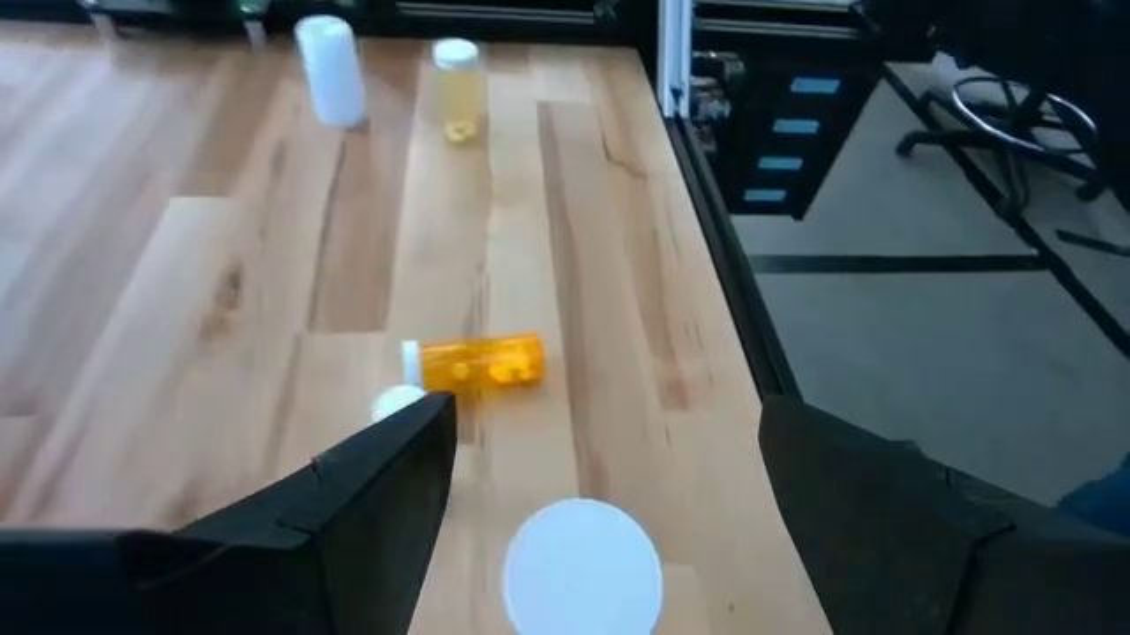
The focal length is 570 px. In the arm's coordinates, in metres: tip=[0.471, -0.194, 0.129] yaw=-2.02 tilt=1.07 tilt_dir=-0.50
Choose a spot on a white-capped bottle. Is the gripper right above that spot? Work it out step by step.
White-capped bottle: at (583, 565)
Spot straight below the gripper: (583, 551)
Offset right in the image ≈ 0.000 m
Offset up in the image ≈ -0.003 m
Image right, in the arm's axes = (cos(yaw), sin(yaw)) = (cos(-2.02), sin(-2.02)) = (-0.434, -0.901)
Image up, in the arm's axes = (-sin(yaw), cos(yaw)) = (0.901, -0.434)
Move = offset right × image right + offset up × image up = 0.000 × (-0.434, -0.901) + (-0.003) × (0.901, -0.434) = (-0.003, 0.001) m
New position = tip + move = (0.471, -0.194) + (-0.003, 0.001) = (0.468, -0.193) m
Distance to move = √((-0.003)² + 0.001²) = 0.003 m
Lined up (within 0.02 m)? 0.003 < 0.02, so yes
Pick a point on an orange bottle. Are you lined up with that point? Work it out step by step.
Orange bottle: at (474, 364)
Spot straight below the gripper: (583, 551)
Offset right in the image ≈ -0.042 m
Offset up in the image ≈ 0.099 m
Image right, in the arm's axes = (cos(yaw), sin(yaw)) = (cos(-2.02), sin(-2.02)) = (-0.434, -0.901)
Image up, in the arm's axes = (-sin(yaw), cos(yaw)) = (0.901, -0.434)
Move = offset right × image right + offset up × image up = -0.042 × (-0.434, -0.901) + 0.099 × (0.901, -0.434) = (0.107, -0.005) m
New position = tip + move = (0.471, -0.194) + (0.107, -0.005) = (0.578, -0.199) m
Distance to move = √(0.107² + (-0.005)²) = 0.107 m
Lined up (within 0.02 m)? 0.107 ≥ 0.02, so no
